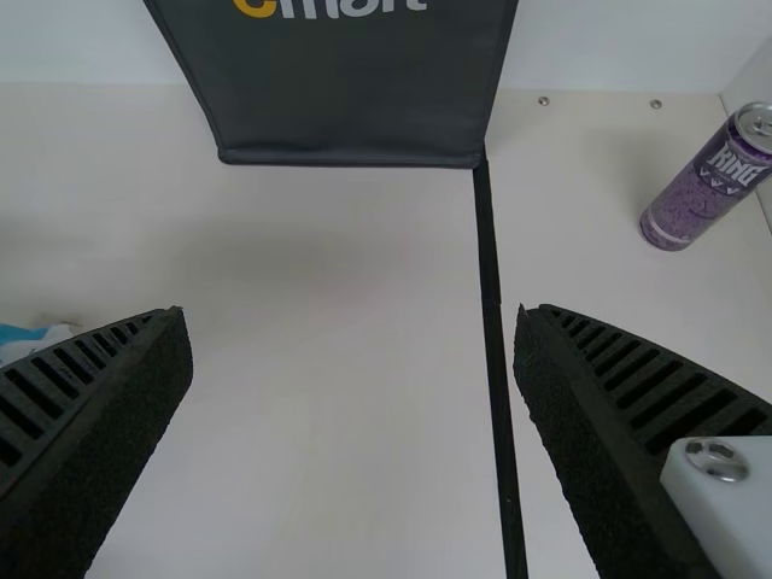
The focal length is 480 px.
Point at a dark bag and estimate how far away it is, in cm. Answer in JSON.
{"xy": [298, 81], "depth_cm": 44.1}
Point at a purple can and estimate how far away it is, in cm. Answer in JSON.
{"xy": [732, 163], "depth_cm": 38.4}
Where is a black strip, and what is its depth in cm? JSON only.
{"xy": [513, 533], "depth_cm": 38.8}
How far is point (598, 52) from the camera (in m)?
0.55
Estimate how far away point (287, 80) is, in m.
0.44
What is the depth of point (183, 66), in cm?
42.9
